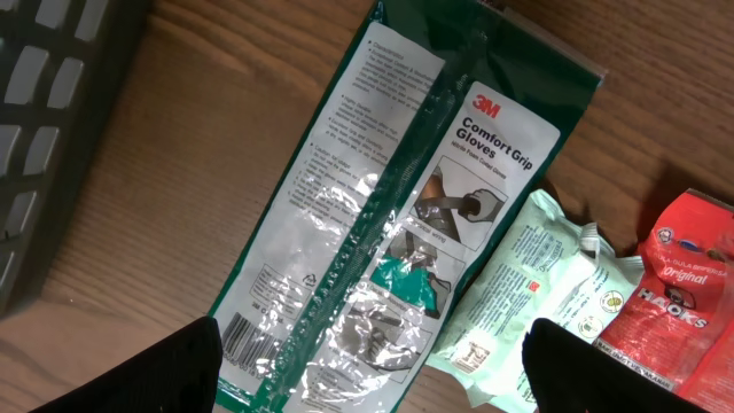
In this image, which is closer: pixel (59, 61) or pixel (225, 286)? -> pixel (59, 61)
How far is pixel (180, 320) from where the picture was taken in centimetres? Just the number. -> 25
Could you check if pixel (244, 55) is closer to the camera than 10 cm? True or false? -> false
